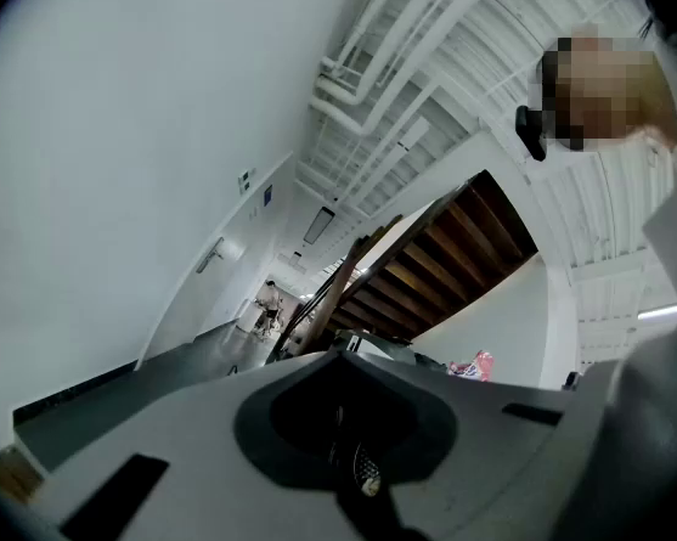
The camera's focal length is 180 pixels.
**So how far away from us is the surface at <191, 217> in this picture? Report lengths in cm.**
I'd estimate 79 cm.

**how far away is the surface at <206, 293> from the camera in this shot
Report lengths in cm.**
Around 158 cm.

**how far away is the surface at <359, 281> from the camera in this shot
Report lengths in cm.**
Somewhere near 216 cm.

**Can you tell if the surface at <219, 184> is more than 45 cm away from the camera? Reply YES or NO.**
YES

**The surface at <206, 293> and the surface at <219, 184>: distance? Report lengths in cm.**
Estimated: 121 cm.

